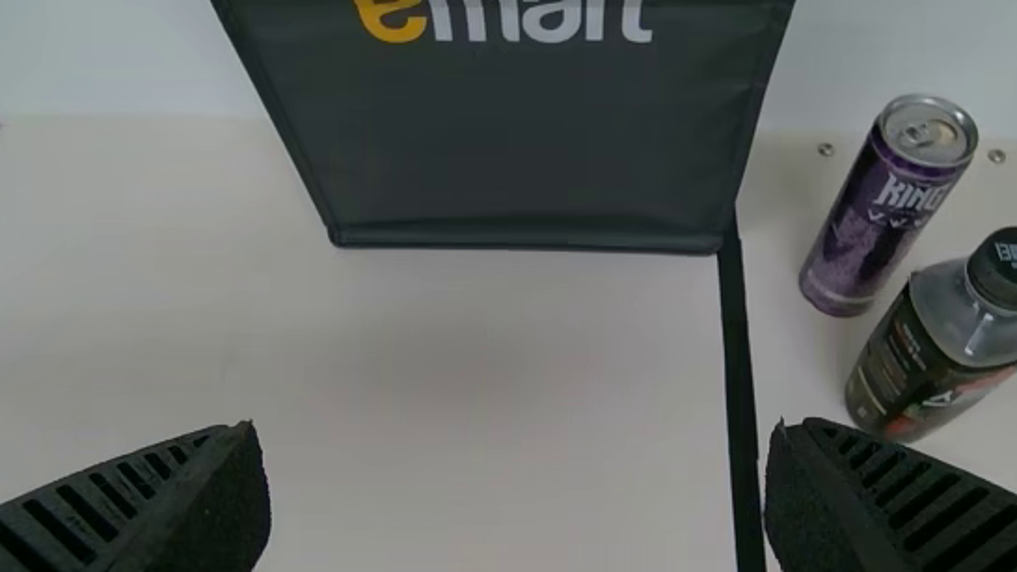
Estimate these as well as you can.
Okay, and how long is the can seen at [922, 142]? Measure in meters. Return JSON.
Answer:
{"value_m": 0.154}
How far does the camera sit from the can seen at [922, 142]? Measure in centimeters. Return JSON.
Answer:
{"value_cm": 39.7}
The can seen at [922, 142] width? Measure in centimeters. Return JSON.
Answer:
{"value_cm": 5.2}
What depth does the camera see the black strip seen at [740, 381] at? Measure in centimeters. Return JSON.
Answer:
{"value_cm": 50.2}
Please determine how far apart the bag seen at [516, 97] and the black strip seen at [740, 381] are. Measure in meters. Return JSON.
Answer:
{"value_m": 0.234}
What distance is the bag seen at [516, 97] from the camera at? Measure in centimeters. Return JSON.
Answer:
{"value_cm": 42.1}
